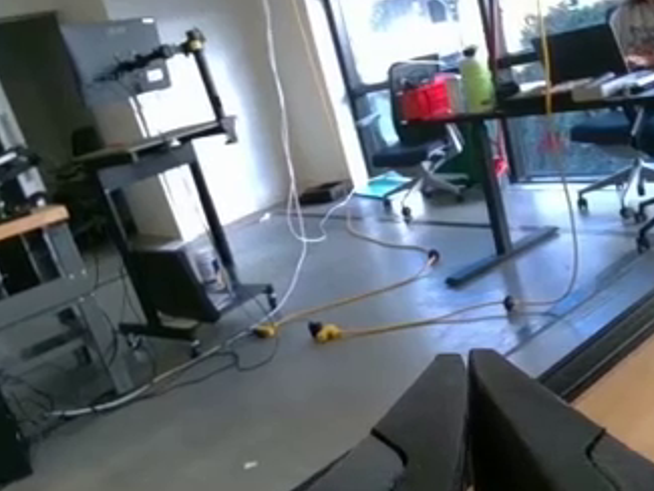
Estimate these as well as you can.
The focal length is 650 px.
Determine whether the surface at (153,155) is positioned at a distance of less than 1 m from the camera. Nope
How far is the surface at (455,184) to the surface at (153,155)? ~2.03 m
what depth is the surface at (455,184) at 4.13 m, roughly.
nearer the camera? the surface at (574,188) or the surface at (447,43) The surface at (574,188) is nearer.
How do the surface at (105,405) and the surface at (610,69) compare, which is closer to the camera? The surface at (610,69), it seems.
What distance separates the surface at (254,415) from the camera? 2.33 m.
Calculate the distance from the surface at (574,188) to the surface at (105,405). Somewhere around 2.60 m.
